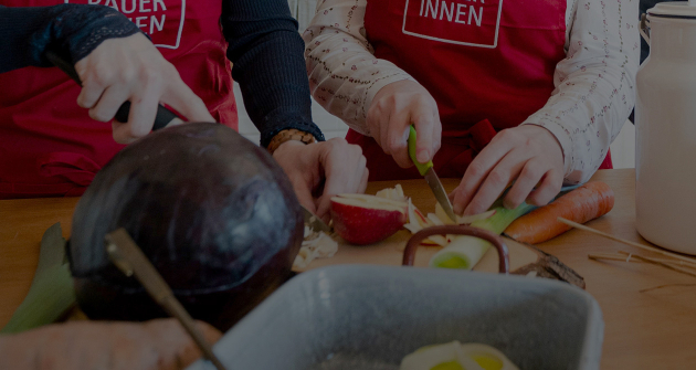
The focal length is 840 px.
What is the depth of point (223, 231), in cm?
62.7
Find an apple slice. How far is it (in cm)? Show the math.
Position in the image: (367, 218)
Endpoints: (331, 217), (406, 218)
Span in the image = sqrt((406 - 331)**2 + (218 - 217)**2) = 75 px
Physical span ~ 7.6 cm
Depth = focal length * physical span / span in the image = 840 * 7.6 / 75 = 85.1 cm
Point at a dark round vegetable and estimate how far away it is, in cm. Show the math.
Position in the image: (188, 225)
Endpoints: (69, 254), (296, 199)
Span in the image = sqrt((296 - 69)**2 + (254 - 199)**2) = 234 px
Physical span ~ 17.7 cm
Depth = focal length * physical span / span in the image = 840 * 17.7 / 234 = 63.5 cm
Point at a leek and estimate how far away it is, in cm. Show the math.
Position in the image: (478, 246)
Endpoints: (430, 266), (579, 185)
Span in the image = sqrt((579 - 430)**2 + (266 - 185)**2) = 170 px
Physical span ~ 16.7 cm
Depth = focal length * physical span / span in the image = 840 * 16.7 / 170 = 82.5 cm
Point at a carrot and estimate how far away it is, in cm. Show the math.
Position in the image: (566, 209)
Endpoints: (510, 236), (612, 191)
Span in the image = sqrt((612 - 510)**2 + (236 - 191)**2) = 111 px
Physical span ~ 12.5 cm
Depth = focal length * physical span / span in the image = 840 * 12.5 / 111 = 94.6 cm
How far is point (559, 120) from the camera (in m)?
1.01
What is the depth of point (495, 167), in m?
0.95
